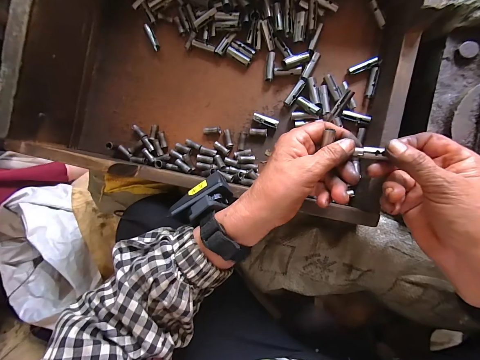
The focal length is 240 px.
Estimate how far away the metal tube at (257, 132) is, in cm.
33.3
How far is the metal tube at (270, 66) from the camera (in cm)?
32.8
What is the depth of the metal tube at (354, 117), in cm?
31.3
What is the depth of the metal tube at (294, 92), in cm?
32.4
